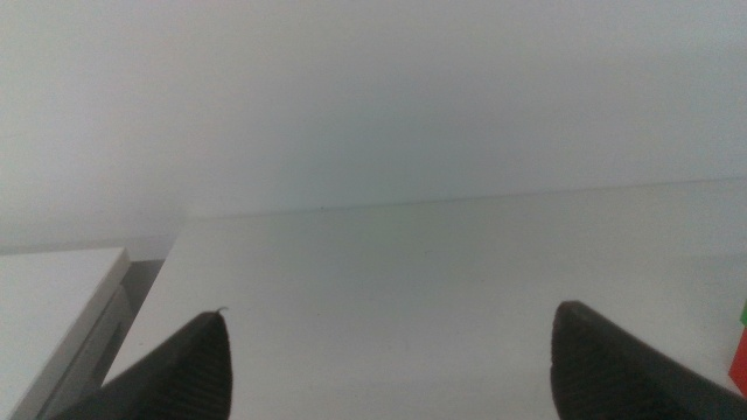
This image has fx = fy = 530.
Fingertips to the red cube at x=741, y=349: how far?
36.8 cm
